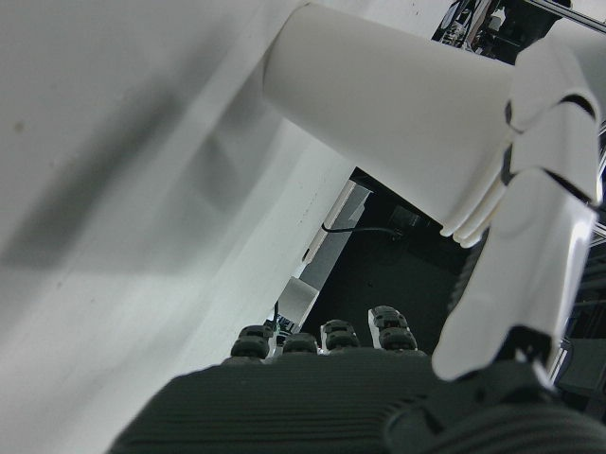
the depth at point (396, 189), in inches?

8.1in.

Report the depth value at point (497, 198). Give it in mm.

174mm.

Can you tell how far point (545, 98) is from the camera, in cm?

10.1cm.

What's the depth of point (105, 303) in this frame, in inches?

6.8in.

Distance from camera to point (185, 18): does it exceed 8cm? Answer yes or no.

Yes.

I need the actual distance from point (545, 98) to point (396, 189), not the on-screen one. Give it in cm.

10.5cm.

